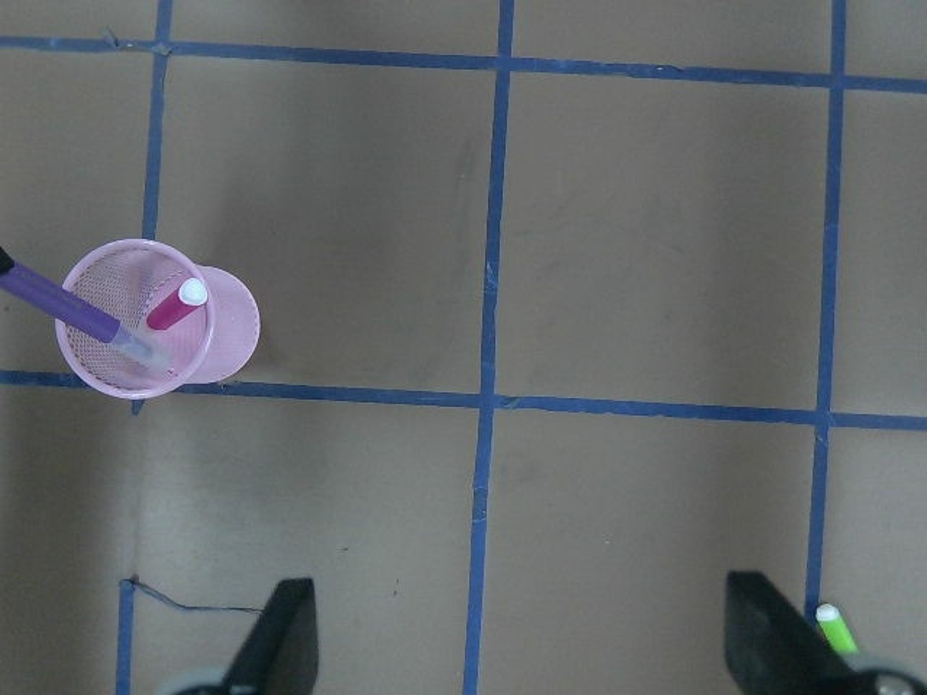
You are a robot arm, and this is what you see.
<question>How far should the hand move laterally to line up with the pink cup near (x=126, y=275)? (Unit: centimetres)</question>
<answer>About 22.5 cm to the left, I think.</answer>
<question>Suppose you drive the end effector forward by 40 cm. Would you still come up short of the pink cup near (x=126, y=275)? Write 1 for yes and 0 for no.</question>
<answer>0</answer>
